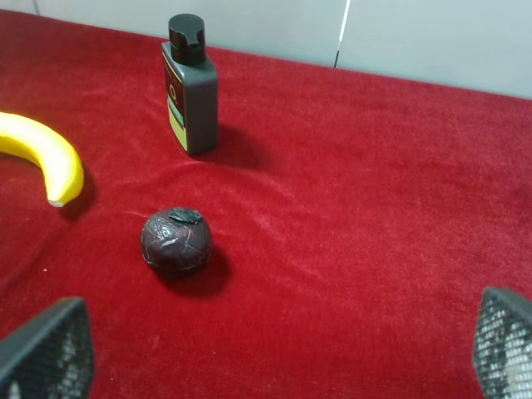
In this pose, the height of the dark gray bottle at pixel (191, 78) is fourteen centimetres.
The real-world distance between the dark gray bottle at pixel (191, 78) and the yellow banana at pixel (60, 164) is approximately fourteen centimetres.
